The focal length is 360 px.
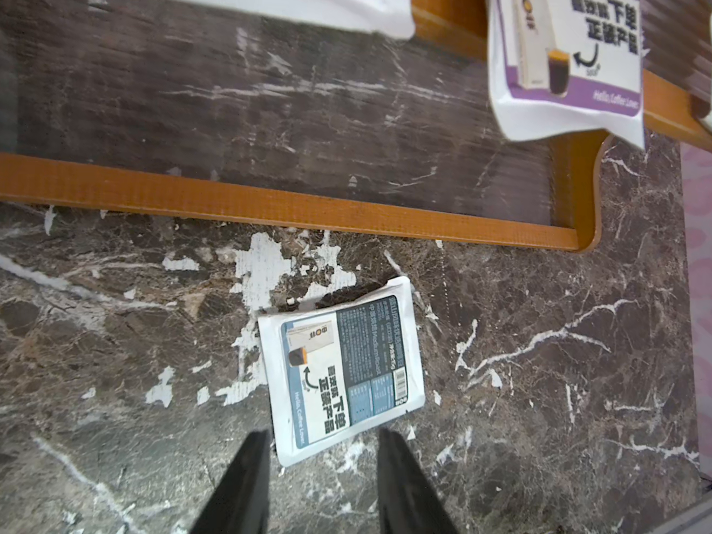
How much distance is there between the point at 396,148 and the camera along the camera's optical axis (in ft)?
0.974

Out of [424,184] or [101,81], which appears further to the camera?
[424,184]

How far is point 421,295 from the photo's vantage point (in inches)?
12.16

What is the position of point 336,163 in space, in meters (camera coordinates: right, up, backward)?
(-0.016, 0.072, -0.267)

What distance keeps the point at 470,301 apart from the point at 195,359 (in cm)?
23.4

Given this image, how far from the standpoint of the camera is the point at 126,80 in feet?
0.645

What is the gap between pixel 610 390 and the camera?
1.468ft

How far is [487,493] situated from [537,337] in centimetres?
14.3

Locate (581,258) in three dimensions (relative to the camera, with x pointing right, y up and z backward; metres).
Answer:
(0.249, 0.010, -0.428)

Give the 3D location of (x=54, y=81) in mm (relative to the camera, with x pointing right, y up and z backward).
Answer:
(-165, 94, -179)

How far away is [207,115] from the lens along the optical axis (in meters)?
0.220

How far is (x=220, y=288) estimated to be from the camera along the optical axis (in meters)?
0.224

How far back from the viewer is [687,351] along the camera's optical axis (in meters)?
0.550

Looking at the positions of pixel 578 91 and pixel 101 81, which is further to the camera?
pixel 101 81

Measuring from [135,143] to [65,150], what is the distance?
0.114ft

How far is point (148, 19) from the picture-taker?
0.203m

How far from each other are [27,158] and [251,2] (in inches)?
6.43

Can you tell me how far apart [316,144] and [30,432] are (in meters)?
0.228

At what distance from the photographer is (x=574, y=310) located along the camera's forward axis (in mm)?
416

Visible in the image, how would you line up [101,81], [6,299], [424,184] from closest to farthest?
[6,299] < [101,81] < [424,184]

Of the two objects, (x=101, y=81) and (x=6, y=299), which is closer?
(x=6, y=299)

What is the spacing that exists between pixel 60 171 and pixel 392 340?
0.749 feet

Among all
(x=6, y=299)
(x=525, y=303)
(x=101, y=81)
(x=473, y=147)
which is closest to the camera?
(x=6, y=299)
